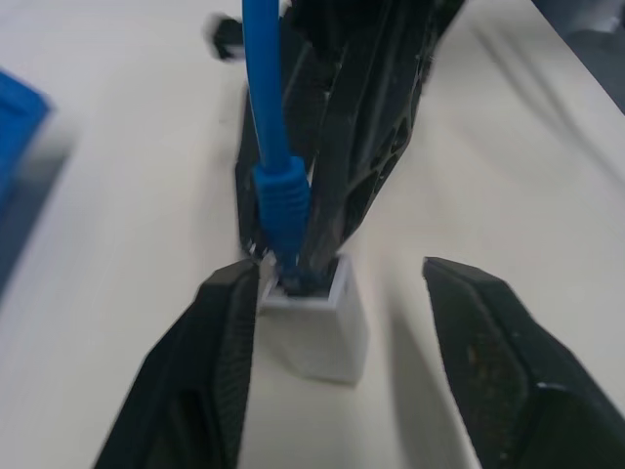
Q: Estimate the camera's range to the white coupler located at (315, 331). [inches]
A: 3.7 inches
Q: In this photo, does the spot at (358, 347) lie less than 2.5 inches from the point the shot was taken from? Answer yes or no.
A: No
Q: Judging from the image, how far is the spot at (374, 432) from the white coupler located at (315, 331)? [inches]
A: 1.4 inches
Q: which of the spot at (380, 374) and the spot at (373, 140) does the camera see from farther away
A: The spot at (380, 374)
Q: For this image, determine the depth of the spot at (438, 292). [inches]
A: 3.5 inches
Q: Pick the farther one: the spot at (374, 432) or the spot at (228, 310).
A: The spot at (374, 432)
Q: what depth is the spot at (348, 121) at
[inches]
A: 3.2 inches
